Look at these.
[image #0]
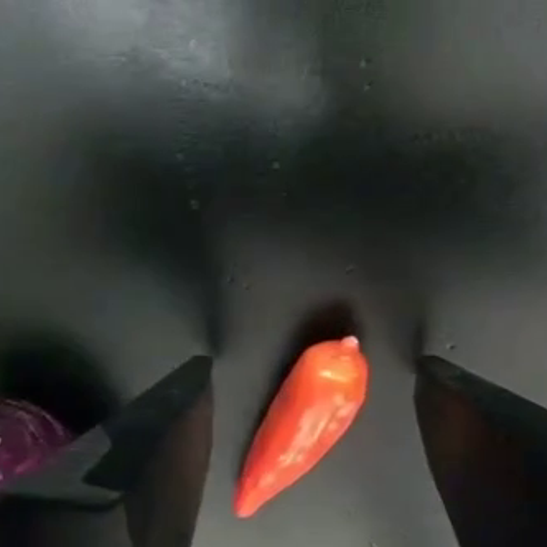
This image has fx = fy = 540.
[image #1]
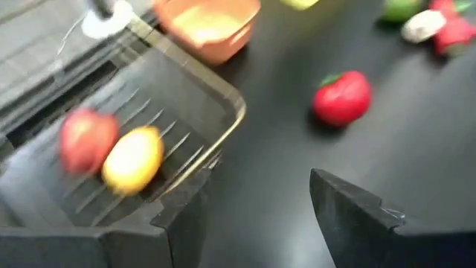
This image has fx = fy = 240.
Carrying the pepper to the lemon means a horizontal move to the left in the frame.
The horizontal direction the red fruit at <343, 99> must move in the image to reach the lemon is left.
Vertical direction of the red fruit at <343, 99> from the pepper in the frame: down
